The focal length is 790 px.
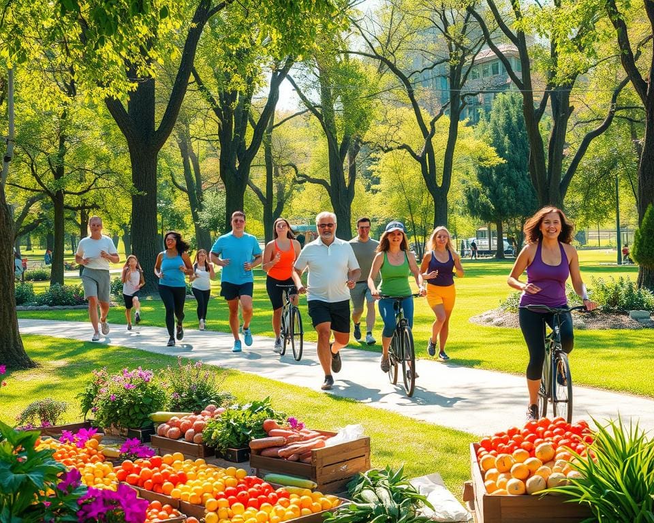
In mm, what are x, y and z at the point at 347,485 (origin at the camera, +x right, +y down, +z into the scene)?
(149, 1604, 5664)

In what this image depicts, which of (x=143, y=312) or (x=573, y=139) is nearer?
(x=143, y=312)

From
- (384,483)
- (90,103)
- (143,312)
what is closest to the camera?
(384,483)

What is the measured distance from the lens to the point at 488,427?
25.6 ft

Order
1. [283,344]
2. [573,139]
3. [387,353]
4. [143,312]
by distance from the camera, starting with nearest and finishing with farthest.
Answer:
[387,353]
[283,344]
[143,312]
[573,139]

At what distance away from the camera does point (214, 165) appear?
6725cm

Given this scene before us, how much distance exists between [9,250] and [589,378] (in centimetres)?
876

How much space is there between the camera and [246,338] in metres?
14.6

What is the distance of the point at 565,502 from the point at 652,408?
16.1 feet

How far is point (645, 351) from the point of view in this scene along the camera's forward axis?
13039 mm

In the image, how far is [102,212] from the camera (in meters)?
37.2

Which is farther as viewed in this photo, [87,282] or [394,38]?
[394,38]

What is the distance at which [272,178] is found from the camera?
5284 cm

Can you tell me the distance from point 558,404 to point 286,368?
5.21 meters

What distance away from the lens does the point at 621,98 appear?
104ft

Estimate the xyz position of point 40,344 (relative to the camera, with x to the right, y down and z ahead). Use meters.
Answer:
(-5.84, 1.69, 16.11)

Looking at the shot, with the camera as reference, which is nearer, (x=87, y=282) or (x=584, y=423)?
(x=584, y=423)

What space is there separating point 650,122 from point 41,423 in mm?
16149

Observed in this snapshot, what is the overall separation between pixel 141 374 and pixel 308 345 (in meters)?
7.92

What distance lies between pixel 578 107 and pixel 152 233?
1441 inches

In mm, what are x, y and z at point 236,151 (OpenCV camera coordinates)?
(-3805, -4637, 33312)

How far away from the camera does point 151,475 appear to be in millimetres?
5715

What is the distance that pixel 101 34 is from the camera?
10273 millimetres
